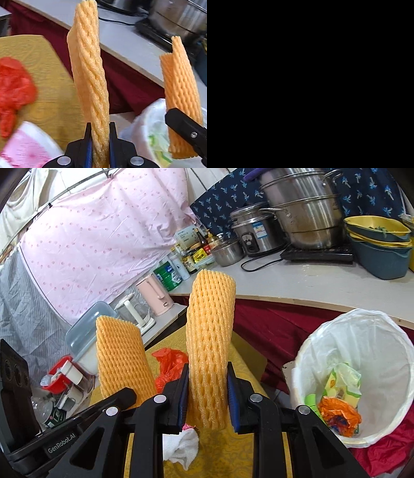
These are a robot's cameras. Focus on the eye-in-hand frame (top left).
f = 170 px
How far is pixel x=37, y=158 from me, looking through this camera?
About 21.4 cm.
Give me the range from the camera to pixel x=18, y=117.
About 29.0 cm.
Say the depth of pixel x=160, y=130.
About 49.2 cm.
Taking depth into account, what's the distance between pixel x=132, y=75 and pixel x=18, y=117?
About 42.2 cm.
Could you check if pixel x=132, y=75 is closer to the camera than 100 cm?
Yes.
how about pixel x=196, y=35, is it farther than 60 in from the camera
No.
